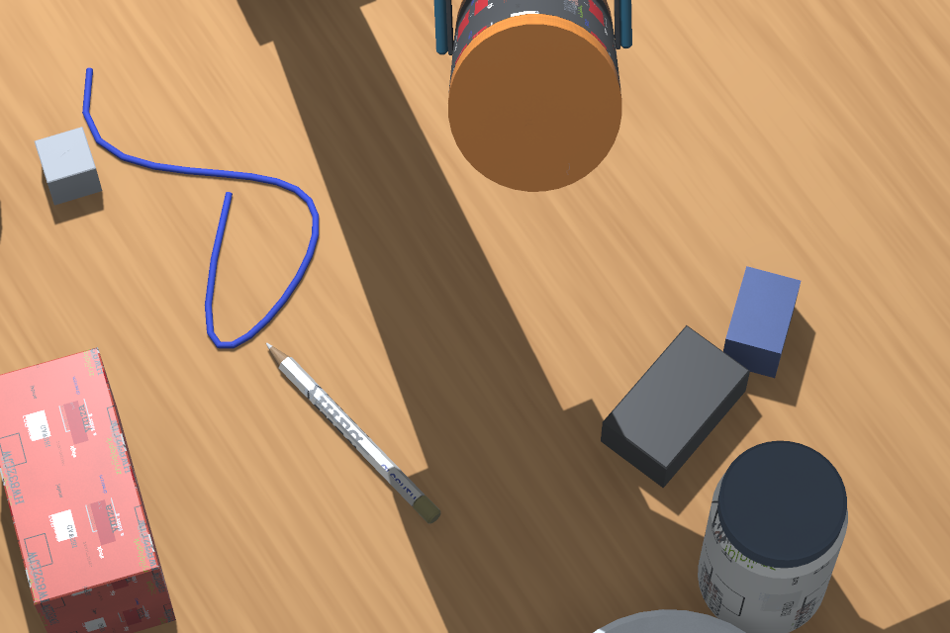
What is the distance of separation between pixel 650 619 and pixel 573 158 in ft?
1.316

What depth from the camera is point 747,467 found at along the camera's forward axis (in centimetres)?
126.1

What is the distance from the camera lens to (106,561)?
1.279 metres

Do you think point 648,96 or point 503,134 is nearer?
point 503,134

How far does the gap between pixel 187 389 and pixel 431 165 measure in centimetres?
18.1

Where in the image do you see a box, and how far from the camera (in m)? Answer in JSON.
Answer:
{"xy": [78, 500], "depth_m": 1.292}

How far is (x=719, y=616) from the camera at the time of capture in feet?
4.389

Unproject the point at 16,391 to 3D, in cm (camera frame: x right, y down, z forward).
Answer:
(-22.2, 3.6, 131.6)

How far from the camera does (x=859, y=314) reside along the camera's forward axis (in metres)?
1.418

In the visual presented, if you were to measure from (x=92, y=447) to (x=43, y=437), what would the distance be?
0.025 m

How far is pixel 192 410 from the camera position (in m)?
1.396

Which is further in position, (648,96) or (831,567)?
(648,96)

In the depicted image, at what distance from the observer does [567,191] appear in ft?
4.752

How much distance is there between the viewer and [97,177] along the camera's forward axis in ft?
4.707

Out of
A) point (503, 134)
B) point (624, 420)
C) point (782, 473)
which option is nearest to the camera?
point (503, 134)

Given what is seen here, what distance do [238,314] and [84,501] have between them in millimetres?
168

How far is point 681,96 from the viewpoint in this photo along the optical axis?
4.831 feet

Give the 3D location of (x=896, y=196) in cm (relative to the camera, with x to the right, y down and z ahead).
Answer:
(22.5, -6.4, 144.7)
